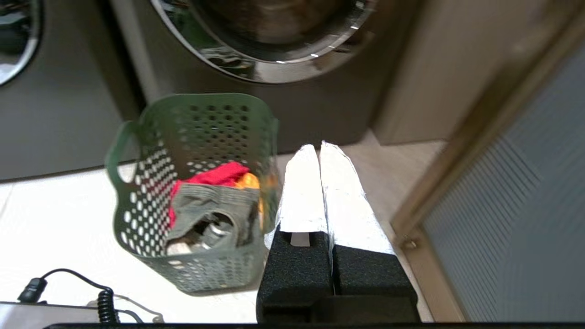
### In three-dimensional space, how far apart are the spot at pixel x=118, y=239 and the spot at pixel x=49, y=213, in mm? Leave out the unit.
503

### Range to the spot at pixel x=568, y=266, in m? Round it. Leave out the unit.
0.42

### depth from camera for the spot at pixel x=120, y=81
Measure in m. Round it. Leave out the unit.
0.71

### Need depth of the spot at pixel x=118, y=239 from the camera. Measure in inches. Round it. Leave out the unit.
18

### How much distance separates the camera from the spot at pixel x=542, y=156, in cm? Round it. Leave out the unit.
43

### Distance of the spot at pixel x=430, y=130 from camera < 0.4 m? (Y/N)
N

